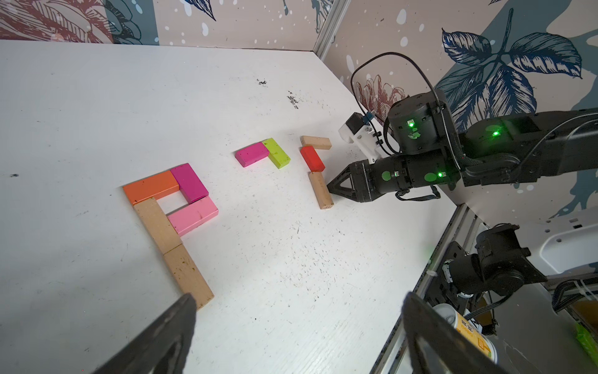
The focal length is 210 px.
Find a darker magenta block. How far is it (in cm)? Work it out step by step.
Location: (189, 181)
Endpoints: (178, 165), (199, 199)
Span in the image = sqrt((199 - 178)^2 + (199 - 165)^2) = 40 px
Real span: about 6.2 cm
Depth = focal length * real span / span in the image = 210 * 6.2 / 40 = 32.5 cm
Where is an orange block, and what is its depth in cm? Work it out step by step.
Location: (151, 186)
Endpoints: (147, 177), (155, 199)
Span in the image = sqrt((155 - 147)^2 + (199 - 177)^2) = 23 px
Real span: about 3.2 cm
Depth = focal length * real span / span in the image = 210 * 3.2 / 23 = 29.2 cm
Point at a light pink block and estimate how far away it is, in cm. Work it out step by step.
Location: (194, 215)
Endpoints: (188, 205), (199, 225)
Span in the image = sqrt((199 - 188)^2 + (225 - 205)^2) = 23 px
Real span: about 3.2 cm
Depth = focal length * real span / span in the image = 210 * 3.2 / 23 = 29.2 cm
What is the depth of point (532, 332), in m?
0.452
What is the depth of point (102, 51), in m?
0.401
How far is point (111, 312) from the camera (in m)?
0.221
